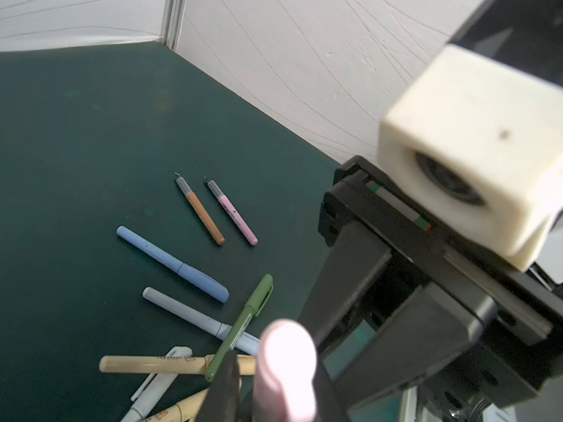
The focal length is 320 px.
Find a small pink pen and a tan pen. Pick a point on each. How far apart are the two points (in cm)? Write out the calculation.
Small pink pen: pixel (212, 184), depth ~ 44.9 cm
Tan pen: pixel (181, 181), depth ~ 43.1 cm
Gap across the image ~ 4.0 cm
Depth gap = 44.9 - 43.1 = 1.8 cm
Total distance = sqrt(gap across the image**2 + depth gap**2) = sqrt(4.0**2 + 1.8**2) = 4.4 cm
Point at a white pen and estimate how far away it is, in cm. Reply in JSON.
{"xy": [156, 384], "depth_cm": 24.9}
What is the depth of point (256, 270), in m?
0.38
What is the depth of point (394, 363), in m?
0.10
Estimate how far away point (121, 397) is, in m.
0.24
